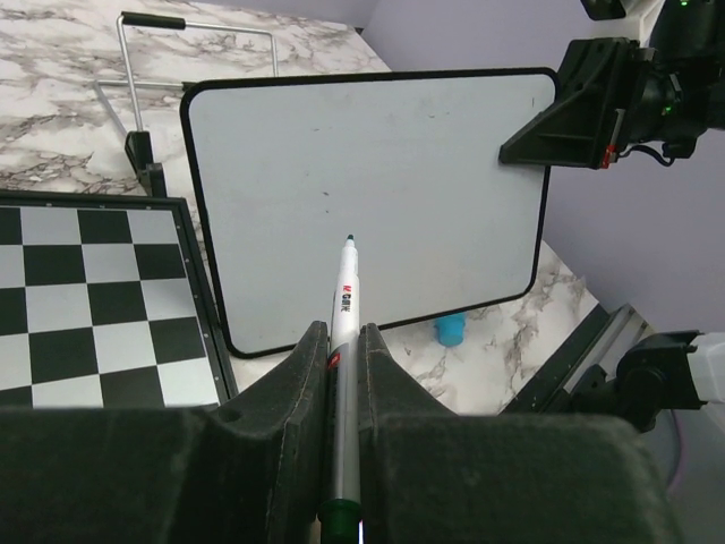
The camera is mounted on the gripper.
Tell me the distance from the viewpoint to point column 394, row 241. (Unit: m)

0.372 meters

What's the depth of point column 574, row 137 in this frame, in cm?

37.1 centimeters

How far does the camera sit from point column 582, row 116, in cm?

36.6 centimeters

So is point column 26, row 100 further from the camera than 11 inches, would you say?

yes

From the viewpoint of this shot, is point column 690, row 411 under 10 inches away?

no

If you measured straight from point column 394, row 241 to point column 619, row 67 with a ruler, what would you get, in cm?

22.4 centimeters

